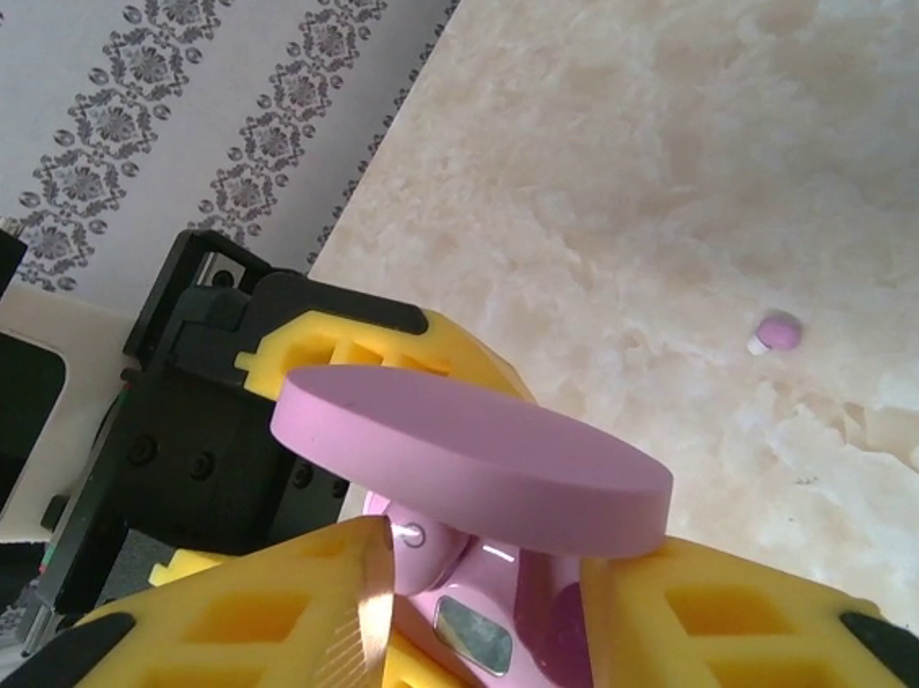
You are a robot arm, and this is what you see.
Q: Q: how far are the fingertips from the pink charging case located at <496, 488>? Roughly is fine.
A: The fingertips are 3 centimeters from the pink charging case located at <496, 488>.
